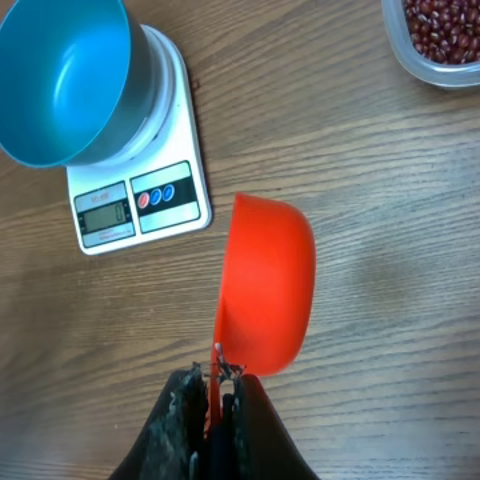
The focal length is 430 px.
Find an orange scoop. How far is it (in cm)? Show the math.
Position in the image: (268, 266)
Opposite edges: (221, 280), (312, 294)
Apparent size = √((312 − 221)² + (294 − 280)²) = 92 px
True size ≈ 2.7 cm
Distance from the camera = focal length × true size ÷ apparent size = 430 × 2.7 ÷ 92 = 12.6 cm
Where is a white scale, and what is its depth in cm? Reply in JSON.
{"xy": [139, 194], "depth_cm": 41.6}
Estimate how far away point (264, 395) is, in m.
0.081
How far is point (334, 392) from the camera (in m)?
0.346
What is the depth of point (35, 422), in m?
0.483
